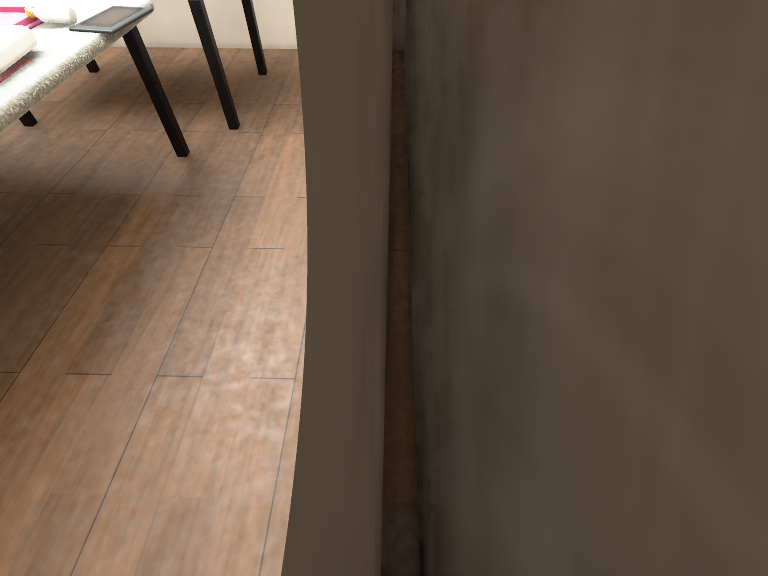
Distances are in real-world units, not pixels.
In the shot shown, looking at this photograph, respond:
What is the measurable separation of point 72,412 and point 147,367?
0.795 ft

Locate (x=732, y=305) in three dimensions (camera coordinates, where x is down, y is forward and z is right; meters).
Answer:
(0.005, 0.107, 0.097)

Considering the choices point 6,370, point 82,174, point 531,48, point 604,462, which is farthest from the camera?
point 82,174

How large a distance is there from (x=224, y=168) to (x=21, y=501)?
1638 mm

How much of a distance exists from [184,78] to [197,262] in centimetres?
197.6

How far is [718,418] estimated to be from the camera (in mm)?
111

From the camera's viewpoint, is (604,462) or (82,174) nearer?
(604,462)

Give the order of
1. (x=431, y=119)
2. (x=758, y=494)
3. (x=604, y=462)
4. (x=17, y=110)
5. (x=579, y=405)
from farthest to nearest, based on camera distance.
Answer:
1. (x=17, y=110)
2. (x=431, y=119)
3. (x=579, y=405)
4. (x=604, y=462)
5. (x=758, y=494)

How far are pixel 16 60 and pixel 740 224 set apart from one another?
181.7 centimetres

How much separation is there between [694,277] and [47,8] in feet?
7.011

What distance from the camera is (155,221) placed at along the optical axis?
1843mm

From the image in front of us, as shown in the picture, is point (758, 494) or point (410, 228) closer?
point (758, 494)

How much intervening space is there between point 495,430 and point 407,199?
172.0 centimetres

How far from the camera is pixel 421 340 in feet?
3.531

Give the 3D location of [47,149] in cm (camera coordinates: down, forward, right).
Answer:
(-80.4, 223.7, -195.4)

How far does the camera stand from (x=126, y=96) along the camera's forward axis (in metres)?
2.665

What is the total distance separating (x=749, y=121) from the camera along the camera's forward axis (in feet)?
0.339

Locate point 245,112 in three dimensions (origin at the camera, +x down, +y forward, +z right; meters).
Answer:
(-1.151, 2.527, -0.908)

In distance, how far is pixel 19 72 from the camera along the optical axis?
120.2cm

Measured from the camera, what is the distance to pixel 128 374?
1337 millimetres

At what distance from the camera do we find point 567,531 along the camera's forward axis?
0.658ft

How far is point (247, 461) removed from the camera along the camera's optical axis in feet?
3.798

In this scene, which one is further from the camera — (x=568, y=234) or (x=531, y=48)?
(x=531, y=48)
